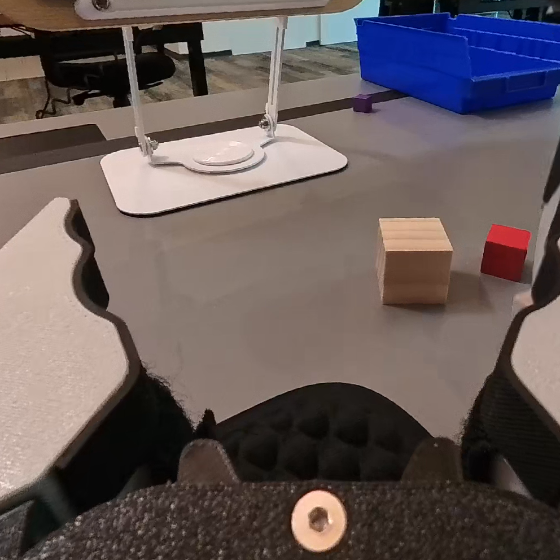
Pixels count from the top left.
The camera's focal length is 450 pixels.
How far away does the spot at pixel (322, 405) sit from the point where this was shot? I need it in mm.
Close to 202 mm.
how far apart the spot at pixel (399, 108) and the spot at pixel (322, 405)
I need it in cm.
53 cm or so.
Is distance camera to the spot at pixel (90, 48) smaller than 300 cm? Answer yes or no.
Yes.
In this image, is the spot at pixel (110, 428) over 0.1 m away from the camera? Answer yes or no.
No.
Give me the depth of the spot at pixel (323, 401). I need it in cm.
20 cm, roughly.
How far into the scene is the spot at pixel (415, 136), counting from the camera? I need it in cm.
Approximately 51 cm.
